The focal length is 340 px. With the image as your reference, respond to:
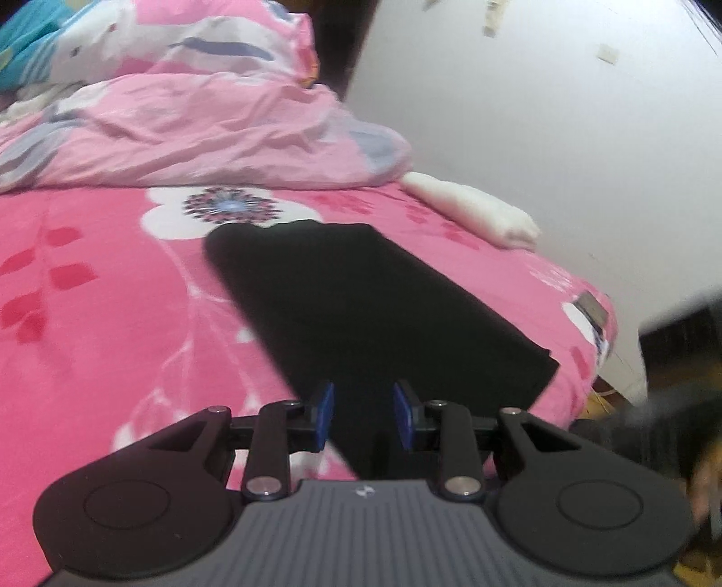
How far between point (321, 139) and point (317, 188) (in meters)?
0.130

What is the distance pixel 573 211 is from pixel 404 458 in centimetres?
144.7

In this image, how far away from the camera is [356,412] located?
194 mm

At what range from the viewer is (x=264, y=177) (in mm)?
489

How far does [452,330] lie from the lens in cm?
29.3

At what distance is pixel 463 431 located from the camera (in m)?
0.084

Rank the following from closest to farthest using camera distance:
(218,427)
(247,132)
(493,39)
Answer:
(218,427)
(247,132)
(493,39)

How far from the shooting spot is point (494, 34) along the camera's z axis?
1.174 meters

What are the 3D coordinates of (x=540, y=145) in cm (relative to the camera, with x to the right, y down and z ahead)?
(78.5, -72.5, 122.9)

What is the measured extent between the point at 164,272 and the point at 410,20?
6.850 ft

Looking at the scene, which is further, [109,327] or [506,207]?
[506,207]

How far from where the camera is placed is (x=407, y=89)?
159.4 cm

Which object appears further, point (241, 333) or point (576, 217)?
point (576, 217)

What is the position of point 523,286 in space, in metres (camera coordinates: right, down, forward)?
(0.246, -0.034, 0.482)

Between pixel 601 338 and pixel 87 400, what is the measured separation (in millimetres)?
652

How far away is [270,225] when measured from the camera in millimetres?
395

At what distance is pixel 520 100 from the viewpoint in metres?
1.223
